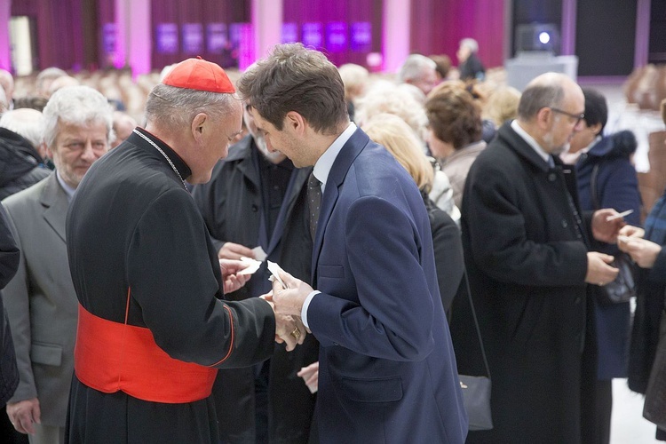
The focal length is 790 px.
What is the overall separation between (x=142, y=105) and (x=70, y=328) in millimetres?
10257

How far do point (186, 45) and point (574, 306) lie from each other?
2130 centimetres

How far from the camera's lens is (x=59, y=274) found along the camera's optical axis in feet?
8.04

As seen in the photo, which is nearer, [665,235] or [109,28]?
[665,235]

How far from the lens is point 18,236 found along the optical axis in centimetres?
247

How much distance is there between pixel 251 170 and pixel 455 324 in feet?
3.05

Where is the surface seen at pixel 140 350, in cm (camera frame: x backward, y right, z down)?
(-180, -44, 29)

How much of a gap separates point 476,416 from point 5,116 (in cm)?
235

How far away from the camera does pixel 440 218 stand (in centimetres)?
263

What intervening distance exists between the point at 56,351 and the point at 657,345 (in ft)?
6.88

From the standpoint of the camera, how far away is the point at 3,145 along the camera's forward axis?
2.88 metres

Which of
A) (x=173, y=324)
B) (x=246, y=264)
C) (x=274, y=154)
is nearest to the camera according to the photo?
(x=173, y=324)

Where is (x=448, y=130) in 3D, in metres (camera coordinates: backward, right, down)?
(-3.71, 0.54, -0.43)

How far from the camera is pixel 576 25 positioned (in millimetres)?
23281

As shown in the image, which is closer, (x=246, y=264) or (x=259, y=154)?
(x=246, y=264)

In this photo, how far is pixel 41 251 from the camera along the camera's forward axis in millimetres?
2457

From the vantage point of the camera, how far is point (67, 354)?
2.49m

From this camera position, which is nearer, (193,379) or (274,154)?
(193,379)

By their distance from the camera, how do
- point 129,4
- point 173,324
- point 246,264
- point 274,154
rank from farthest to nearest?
point 129,4 → point 274,154 → point 246,264 → point 173,324

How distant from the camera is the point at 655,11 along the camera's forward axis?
2309 cm

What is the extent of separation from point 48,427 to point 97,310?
103cm

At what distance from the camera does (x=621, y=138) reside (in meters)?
3.49

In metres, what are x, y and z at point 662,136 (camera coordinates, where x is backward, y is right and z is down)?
(-4.81, 2.01, -0.52)
